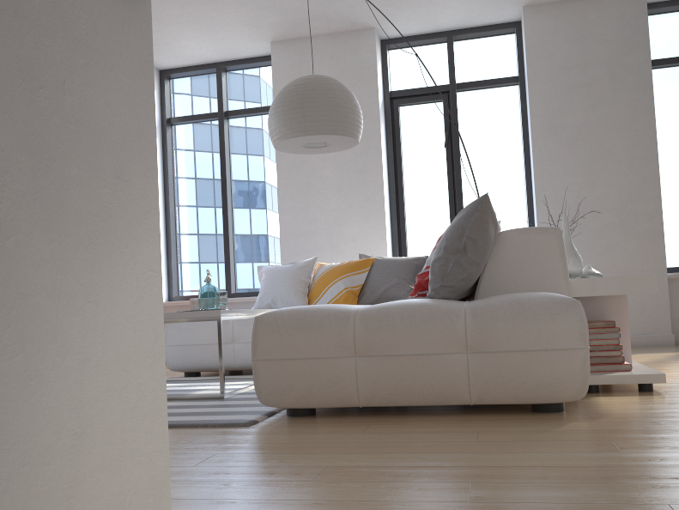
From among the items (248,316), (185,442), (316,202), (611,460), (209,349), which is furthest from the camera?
(316,202)

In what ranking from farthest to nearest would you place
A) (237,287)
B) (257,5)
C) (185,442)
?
(237,287) → (257,5) → (185,442)

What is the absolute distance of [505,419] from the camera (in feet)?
8.80

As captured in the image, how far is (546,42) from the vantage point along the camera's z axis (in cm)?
674

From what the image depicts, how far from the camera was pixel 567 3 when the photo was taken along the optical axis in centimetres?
673

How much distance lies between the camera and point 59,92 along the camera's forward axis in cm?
94

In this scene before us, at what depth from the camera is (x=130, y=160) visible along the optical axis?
1112mm

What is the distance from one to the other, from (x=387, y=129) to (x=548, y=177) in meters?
1.58

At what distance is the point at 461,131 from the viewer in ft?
23.9

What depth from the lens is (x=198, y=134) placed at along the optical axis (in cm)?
783

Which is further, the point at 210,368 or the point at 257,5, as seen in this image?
the point at 257,5

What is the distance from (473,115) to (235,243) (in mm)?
2630

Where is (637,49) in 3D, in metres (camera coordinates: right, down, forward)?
(2.50, -1.73, 6.59)

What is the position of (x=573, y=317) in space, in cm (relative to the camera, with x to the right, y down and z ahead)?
(82, 22, 272)

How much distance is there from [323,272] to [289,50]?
2.49 m

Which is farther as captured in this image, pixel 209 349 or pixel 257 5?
pixel 257 5

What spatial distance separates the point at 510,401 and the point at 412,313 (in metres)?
0.47

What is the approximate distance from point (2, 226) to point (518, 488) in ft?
4.13

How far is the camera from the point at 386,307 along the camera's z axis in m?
2.90

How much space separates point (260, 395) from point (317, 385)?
0.23 metres

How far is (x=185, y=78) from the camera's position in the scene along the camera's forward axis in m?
7.90

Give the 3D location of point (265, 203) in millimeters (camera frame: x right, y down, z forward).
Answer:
(-743, -512, 7638)

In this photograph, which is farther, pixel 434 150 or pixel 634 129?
pixel 434 150
